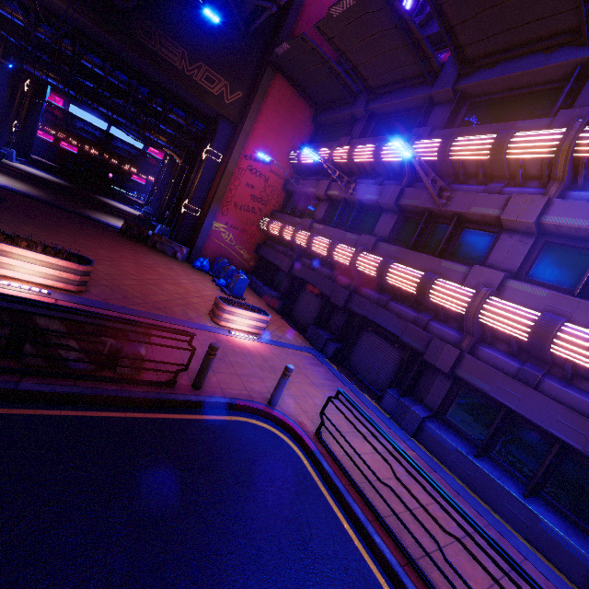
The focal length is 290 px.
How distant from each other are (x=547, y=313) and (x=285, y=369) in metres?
6.25

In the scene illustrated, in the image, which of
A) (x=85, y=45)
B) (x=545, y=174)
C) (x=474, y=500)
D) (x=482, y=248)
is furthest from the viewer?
(x=85, y=45)

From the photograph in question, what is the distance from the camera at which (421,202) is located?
435 inches

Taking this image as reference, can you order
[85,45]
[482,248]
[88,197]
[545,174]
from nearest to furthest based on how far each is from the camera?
[545,174], [482,248], [85,45], [88,197]

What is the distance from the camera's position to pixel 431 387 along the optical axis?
367 inches

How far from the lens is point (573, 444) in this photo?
248 inches

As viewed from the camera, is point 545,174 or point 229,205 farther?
point 229,205

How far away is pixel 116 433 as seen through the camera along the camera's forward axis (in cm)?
466

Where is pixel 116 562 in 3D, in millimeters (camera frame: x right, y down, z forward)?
(-1903, 2866, 3146)

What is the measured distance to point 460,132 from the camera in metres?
10.6

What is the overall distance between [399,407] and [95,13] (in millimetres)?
21945

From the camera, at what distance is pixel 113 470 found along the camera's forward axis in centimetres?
408

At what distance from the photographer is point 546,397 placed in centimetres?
686

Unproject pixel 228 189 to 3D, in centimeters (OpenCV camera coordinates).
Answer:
(-409, -655, 1831)

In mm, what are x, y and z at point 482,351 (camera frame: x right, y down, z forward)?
(5352, 1610, 8375)

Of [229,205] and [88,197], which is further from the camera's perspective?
[88,197]

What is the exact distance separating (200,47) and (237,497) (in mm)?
21552

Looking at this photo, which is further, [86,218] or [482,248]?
[86,218]

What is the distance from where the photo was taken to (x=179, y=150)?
97.3 feet

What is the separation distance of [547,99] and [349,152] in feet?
24.1

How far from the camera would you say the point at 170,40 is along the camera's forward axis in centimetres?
1598

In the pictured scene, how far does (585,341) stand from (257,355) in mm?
8146

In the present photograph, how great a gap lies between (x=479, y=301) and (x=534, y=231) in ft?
8.35
